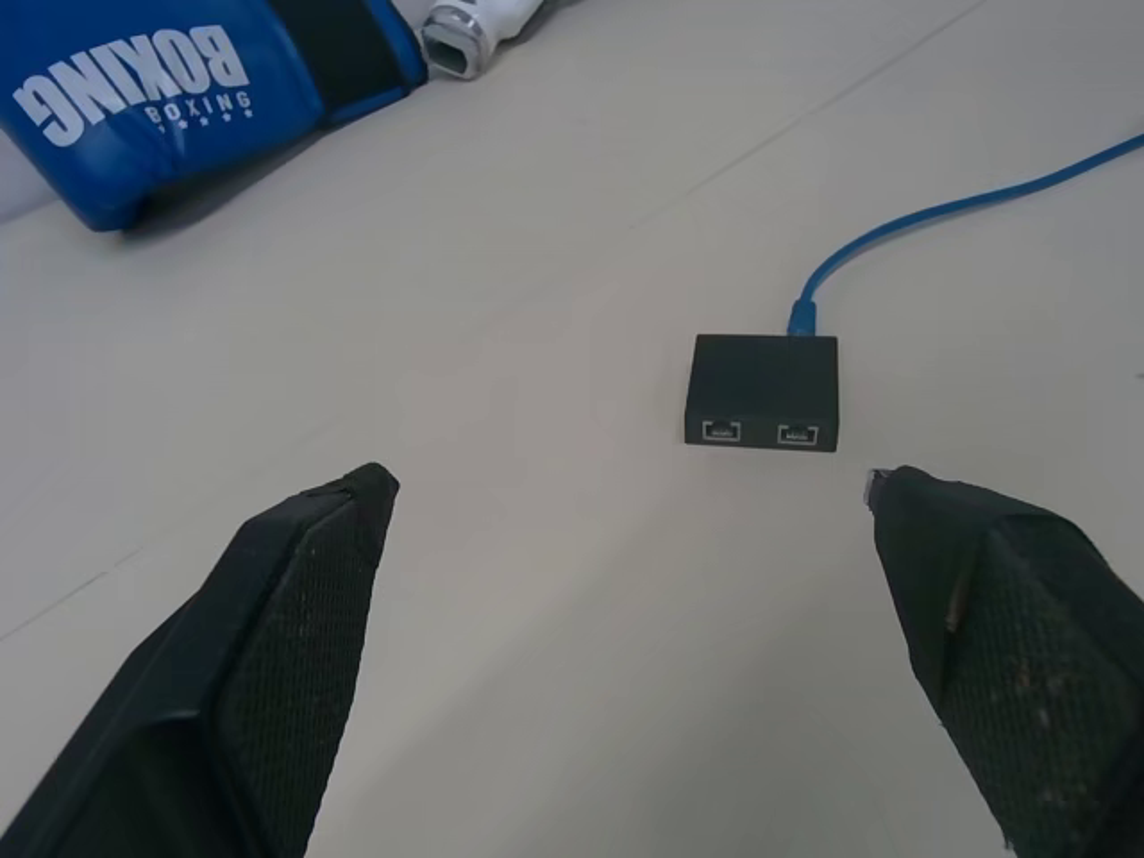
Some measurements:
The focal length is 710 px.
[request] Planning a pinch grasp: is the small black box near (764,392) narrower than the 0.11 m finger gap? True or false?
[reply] true
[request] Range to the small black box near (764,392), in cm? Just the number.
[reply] 24.8
